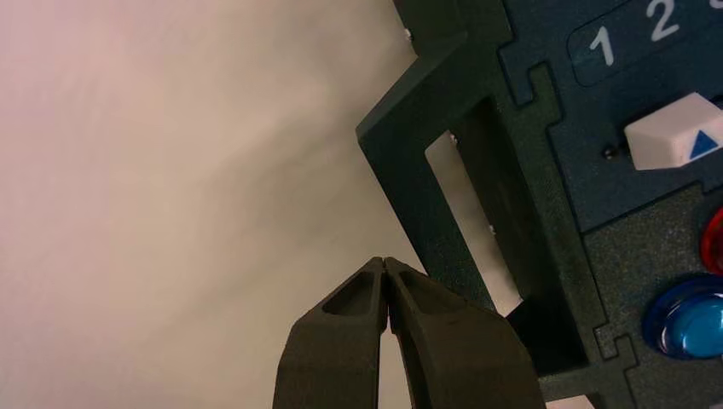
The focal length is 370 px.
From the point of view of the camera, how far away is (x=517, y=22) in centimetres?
9.8

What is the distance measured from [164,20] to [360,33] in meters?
0.086

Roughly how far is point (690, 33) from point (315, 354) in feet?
0.421

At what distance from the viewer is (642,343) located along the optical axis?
133 millimetres

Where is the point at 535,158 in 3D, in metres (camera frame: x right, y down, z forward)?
(0.052, -0.015, 0.110)

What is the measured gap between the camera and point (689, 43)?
0.332ft

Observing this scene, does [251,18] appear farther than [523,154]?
Yes

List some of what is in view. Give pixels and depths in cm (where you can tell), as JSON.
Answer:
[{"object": "white slider knob", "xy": [673, 141]}, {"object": "handle bar", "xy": [427, 205], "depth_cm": 11.5}]

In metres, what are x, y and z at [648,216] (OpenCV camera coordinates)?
(0.092, 0.003, 0.117)

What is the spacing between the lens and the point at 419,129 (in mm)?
107

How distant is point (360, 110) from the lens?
176 mm

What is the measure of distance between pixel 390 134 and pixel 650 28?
0.249ft

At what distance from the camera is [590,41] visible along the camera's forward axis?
0.100 m

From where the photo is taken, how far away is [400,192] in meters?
0.113

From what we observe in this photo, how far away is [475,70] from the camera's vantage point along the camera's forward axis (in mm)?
102

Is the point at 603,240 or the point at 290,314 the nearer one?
the point at 603,240

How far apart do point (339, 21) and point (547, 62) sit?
0.316 feet
